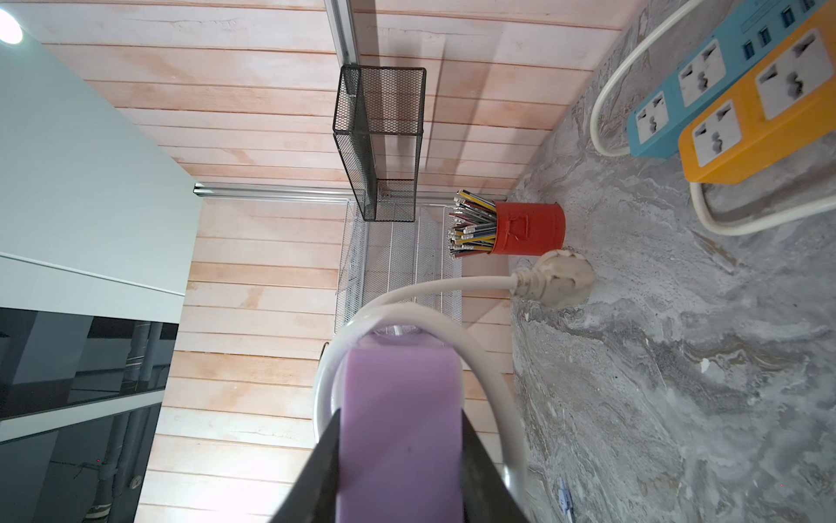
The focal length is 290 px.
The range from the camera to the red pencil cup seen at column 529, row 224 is 0.496 m.
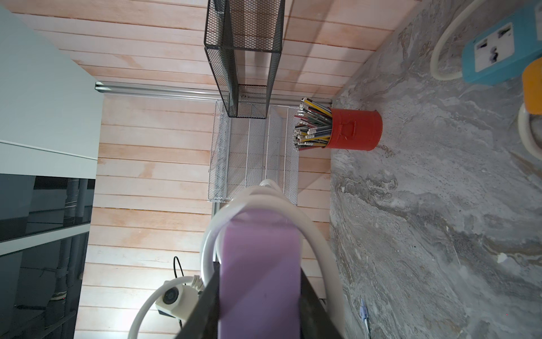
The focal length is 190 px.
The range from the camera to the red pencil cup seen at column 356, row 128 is 0.428 m.
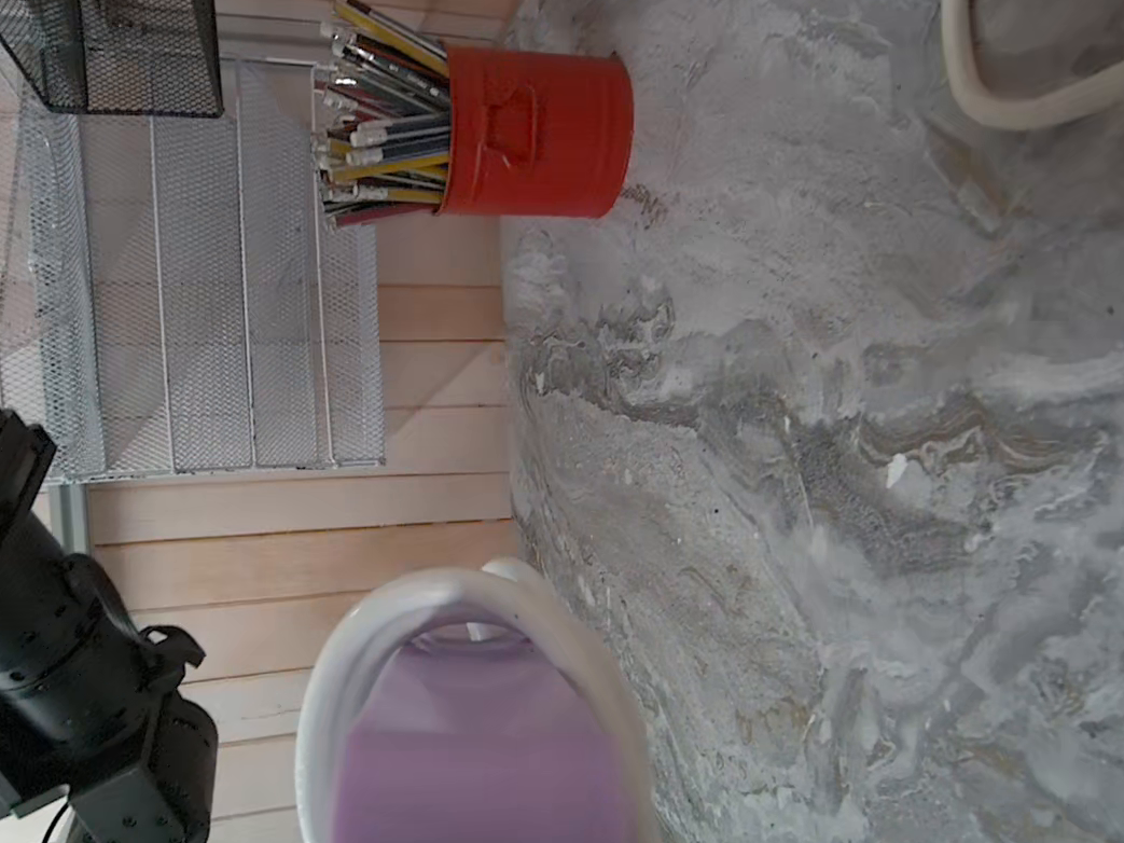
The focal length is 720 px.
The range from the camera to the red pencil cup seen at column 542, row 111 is 0.428 m.
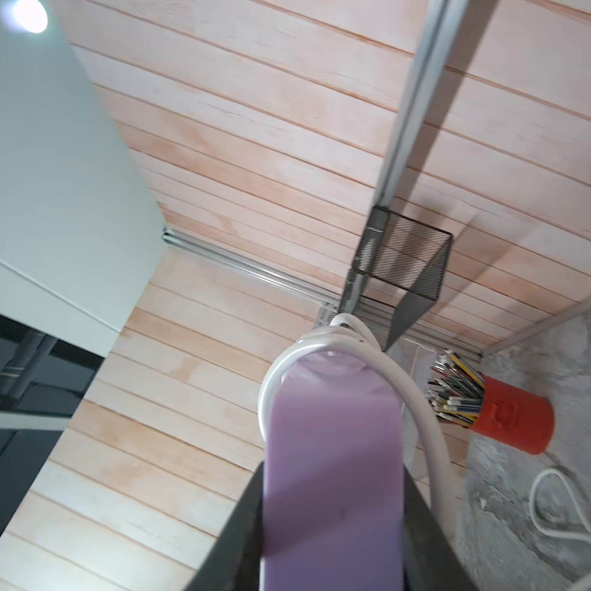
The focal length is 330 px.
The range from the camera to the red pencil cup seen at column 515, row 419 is 0.521 m.
